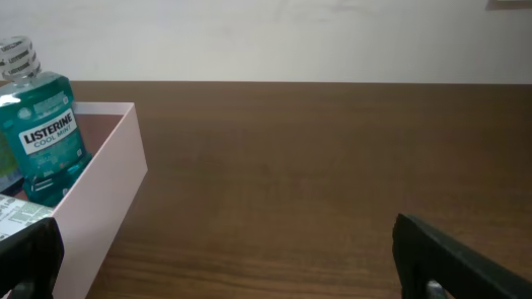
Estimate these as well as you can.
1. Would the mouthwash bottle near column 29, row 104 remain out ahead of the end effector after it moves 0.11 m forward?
yes
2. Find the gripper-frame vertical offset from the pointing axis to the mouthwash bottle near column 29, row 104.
down: 0.046 m
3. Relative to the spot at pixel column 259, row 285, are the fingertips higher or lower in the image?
higher
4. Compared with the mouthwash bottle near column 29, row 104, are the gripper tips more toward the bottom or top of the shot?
bottom
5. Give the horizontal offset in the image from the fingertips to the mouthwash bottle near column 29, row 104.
left: 0.177 m
